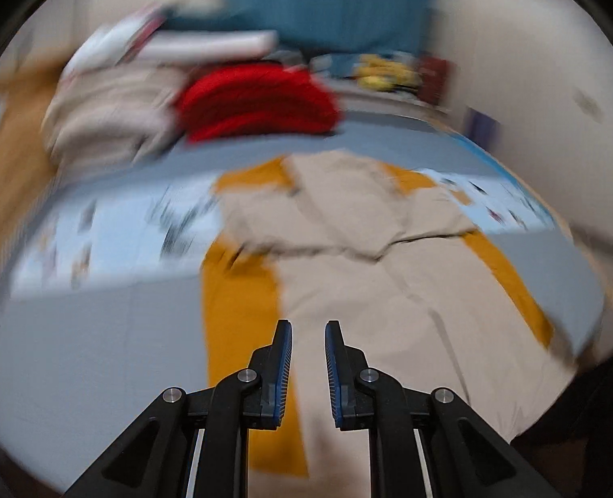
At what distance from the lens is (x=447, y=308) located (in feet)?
1.070

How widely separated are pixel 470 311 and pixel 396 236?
19.6cm

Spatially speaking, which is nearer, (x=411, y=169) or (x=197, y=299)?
(x=197, y=299)

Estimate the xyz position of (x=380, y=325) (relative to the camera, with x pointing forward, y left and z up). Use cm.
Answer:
(30.3, -9.6, -9.8)

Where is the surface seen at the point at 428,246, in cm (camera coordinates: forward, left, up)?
(43.6, -23.3, 0.6)

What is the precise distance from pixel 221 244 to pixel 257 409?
35.6 centimetres

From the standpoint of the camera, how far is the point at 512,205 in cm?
64.5

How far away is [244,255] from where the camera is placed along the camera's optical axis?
1.243 feet

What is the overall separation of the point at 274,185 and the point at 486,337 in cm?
48.6

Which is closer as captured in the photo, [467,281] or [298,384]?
[298,384]

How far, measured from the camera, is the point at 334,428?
212mm

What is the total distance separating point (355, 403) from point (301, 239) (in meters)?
0.361

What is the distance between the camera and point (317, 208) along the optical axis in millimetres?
477

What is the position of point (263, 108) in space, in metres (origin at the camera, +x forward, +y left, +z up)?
(0.732, 0.143, 0.473)

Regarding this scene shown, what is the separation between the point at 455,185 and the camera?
67.0 centimetres

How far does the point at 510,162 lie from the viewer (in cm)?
111.1

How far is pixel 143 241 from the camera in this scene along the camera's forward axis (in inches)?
16.42

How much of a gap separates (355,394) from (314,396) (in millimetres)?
207

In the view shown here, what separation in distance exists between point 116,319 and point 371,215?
49.5 centimetres

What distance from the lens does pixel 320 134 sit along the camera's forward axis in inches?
34.01

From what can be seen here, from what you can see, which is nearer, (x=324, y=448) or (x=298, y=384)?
(x=324, y=448)

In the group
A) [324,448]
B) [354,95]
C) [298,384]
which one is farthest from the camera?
[354,95]

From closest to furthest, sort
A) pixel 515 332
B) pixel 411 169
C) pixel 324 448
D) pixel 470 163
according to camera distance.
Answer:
1. pixel 324 448
2. pixel 515 332
3. pixel 411 169
4. pixel 470 163
